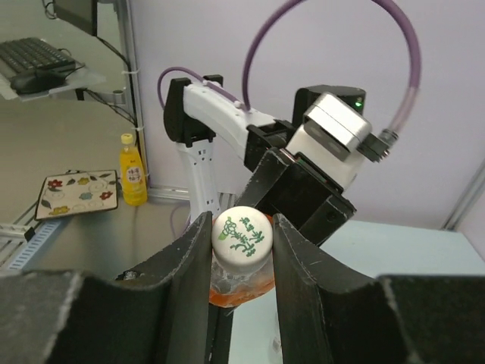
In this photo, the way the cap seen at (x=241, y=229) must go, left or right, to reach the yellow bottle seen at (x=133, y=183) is left.
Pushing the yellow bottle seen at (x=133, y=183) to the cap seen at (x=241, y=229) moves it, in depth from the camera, closer
